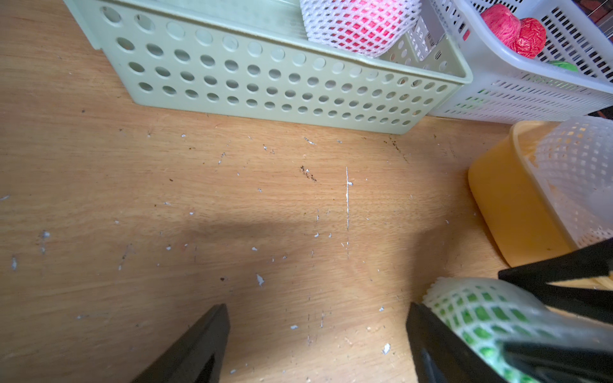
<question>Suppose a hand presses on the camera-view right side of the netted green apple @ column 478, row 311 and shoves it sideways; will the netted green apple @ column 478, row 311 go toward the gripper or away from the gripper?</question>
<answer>toward the gripper</answer>
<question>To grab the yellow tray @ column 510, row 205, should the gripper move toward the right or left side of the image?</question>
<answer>right</answer>
